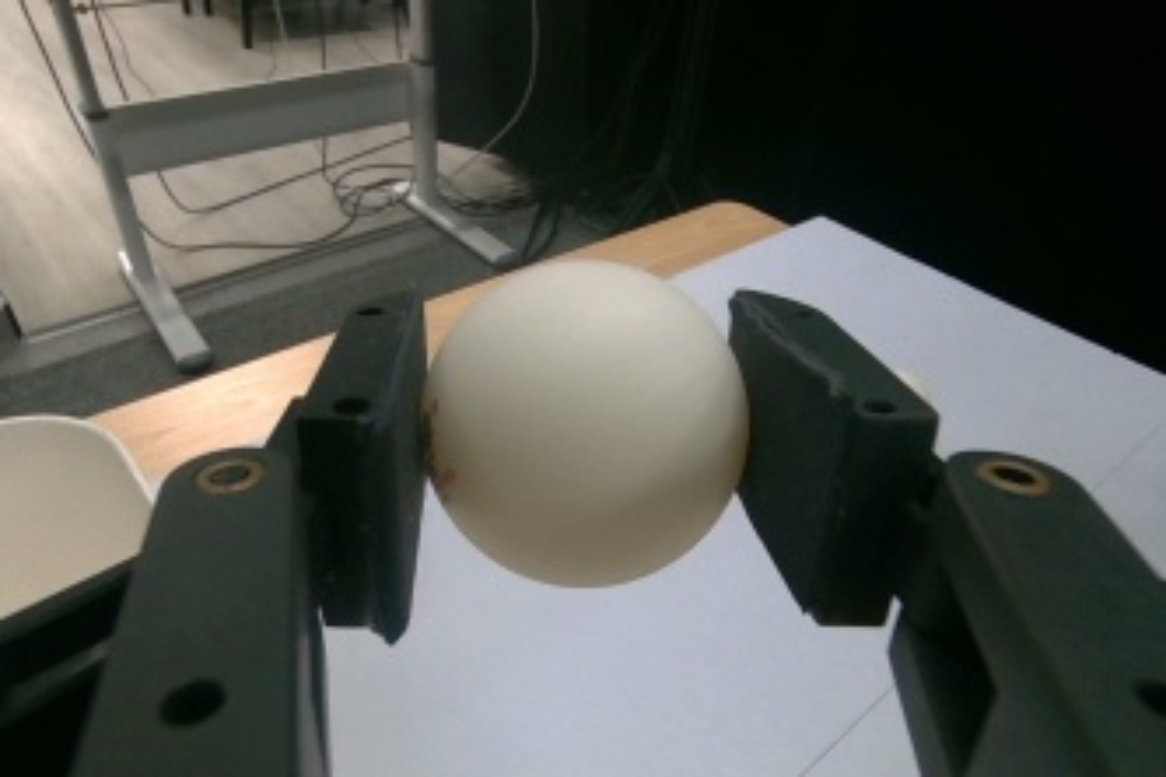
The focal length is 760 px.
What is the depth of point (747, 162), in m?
1.602
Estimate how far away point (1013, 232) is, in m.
1.182
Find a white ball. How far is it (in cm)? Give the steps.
Position in the image: (586, 418)
Opposite edges: (428, 423), (747, 423)
Span in pixels = 747 - 428 = 319 px
Real span ~ 4.4 cm
Depth = focal length * real span / span in pixels = 760 * 4.4 / 319 = 10.5 cm
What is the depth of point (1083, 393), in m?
0.502
